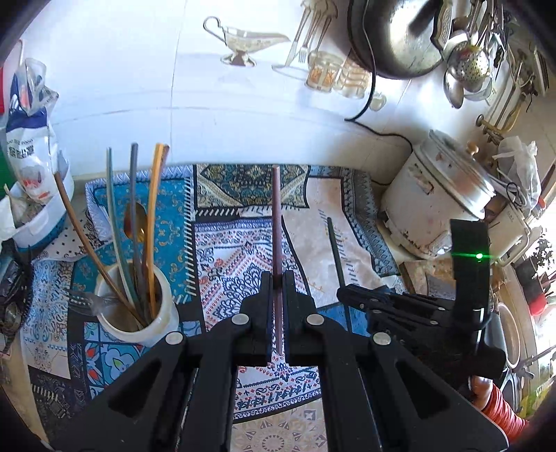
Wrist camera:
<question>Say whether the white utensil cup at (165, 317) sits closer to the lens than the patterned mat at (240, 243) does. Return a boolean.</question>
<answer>True</answer>
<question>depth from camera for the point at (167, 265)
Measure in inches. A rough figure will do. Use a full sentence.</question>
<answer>Seen from the camera, the point at (167, 265) lies at a depth of 11 inches.</answer>
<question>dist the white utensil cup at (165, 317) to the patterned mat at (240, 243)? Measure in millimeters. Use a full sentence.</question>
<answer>The vector from the white utensil cup at (165, 317) to the patterned mat at (240, 243) has a length of 201 millimeters.</answer>
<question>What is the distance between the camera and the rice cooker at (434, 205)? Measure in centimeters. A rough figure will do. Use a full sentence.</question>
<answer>The camera is separated from the rice cooker at (434, 205) by 36 centimeters.</answer>
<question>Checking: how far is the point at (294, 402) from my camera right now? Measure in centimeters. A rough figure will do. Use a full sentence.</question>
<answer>From where the picture was taken, the point at (294, 402) is about 21 centimeters away.</answer>
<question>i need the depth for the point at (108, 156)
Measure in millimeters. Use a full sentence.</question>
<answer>The estimated depth of the point at (108, 156) from the camera is 154 millimeters.</answer>
